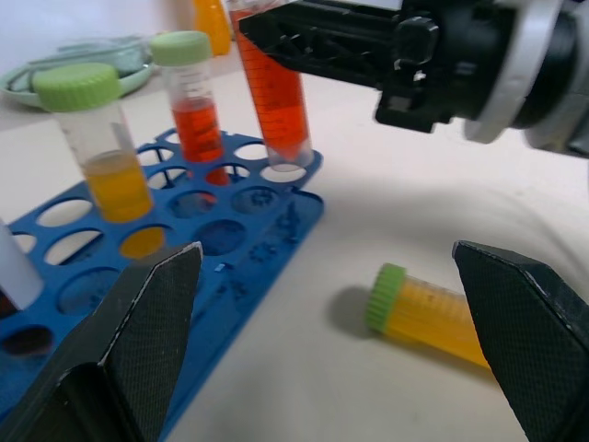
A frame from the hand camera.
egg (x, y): egg not visible
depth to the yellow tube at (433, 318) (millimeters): 165
